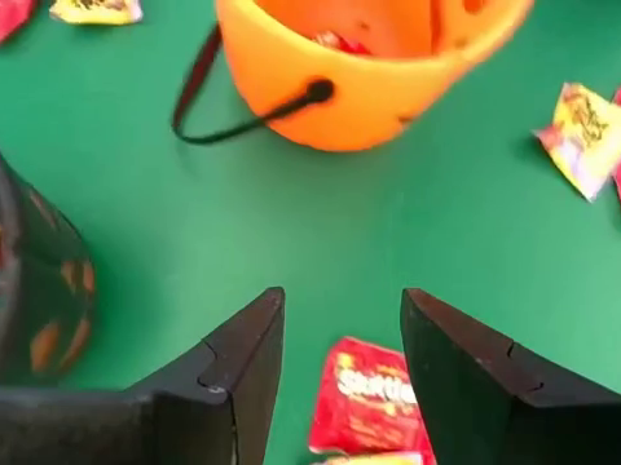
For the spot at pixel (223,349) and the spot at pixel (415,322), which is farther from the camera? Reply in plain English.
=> Given the spot at pixel (223,349) and the spot at pixel (415,322), the farther one from the lens is the spot at pixel (415,322).
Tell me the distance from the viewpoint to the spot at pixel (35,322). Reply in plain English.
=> The spot at pixel (35,322) lies at roughly 16.2 centimeters from the camera.
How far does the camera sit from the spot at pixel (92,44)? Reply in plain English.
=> The distance from the camera to the spot at pixel (92,44) is 31.9 centimeters.
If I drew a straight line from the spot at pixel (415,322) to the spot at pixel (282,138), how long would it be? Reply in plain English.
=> Measured in 3D, the distance from the spot at pixel (415,322) to the spot at pixel (282,138) is 25.0 centimeters.
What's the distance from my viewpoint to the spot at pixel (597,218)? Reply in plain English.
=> Looking through the camera, the spot at pixel (597,218) is about 33.8 centimeters away.
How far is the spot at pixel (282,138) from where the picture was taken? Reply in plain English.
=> In this image, the depth of the spot at pixel (282,138) is roughly 32.0 centimeters.
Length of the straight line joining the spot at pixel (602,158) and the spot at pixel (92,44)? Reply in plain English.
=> The vector from the spot at pixel (602,158) to the spot at pixel (92,44) has a length of 41.3 centimeters.
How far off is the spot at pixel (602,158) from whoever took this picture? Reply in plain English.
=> The spot at pixel (602,158) is at a depth of 34.2 centimeters.
